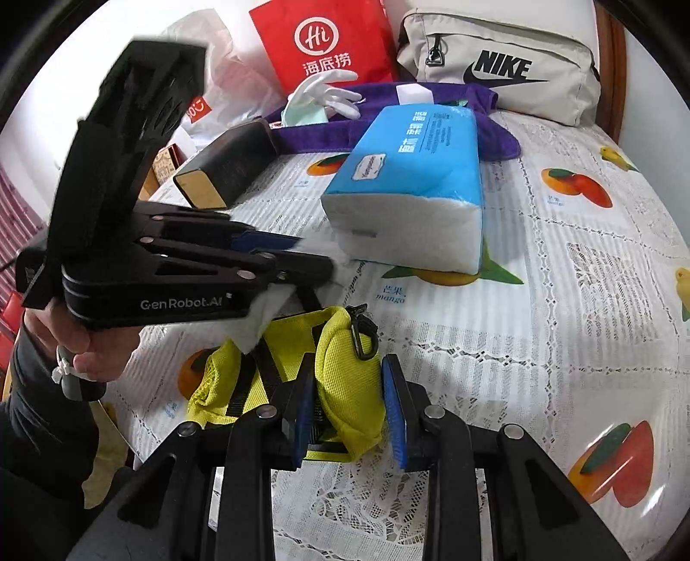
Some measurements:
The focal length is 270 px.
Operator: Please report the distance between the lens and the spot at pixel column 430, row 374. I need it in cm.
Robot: 12.5 centimetres
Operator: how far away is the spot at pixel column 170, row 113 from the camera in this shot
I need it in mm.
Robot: 79 millimetres
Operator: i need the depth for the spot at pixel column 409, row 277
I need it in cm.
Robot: 16.1 centimetres
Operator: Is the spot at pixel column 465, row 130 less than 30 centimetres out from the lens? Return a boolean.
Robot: true
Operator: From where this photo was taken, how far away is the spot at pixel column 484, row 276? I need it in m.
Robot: 0.149 metres
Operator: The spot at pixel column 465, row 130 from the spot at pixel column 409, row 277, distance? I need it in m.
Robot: 0.115 metres
